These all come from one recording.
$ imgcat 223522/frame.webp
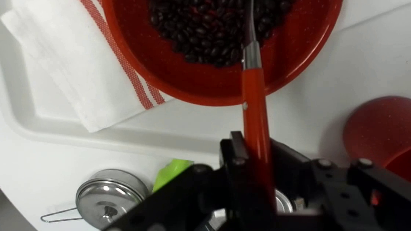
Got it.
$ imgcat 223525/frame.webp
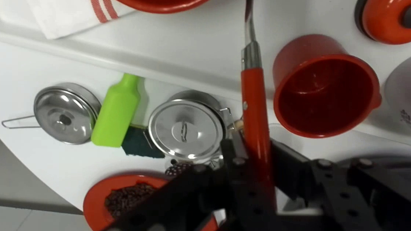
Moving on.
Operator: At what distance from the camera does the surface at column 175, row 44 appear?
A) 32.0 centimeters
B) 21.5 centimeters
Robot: A) 32.0 centimeters
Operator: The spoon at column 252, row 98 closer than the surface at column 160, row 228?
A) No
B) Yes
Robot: A) No
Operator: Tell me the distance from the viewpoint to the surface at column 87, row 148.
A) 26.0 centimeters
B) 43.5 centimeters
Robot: B) 43.5 centimeters
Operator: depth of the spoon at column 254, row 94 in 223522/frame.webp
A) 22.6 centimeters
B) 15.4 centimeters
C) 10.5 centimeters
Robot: B) 15.4 centimeters
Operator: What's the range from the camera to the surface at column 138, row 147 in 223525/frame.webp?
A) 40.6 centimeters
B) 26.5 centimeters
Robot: A) 40.6 centimeters
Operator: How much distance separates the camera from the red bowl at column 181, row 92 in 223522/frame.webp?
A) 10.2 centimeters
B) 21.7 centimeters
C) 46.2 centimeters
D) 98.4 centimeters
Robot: B) 21.7 centimeters
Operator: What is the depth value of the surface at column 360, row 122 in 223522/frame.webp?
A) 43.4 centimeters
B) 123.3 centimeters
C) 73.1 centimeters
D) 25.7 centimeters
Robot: D) 25.7 centimeters
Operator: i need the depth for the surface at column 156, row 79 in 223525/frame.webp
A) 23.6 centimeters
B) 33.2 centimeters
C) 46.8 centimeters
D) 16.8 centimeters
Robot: B) 33.2 centimeters
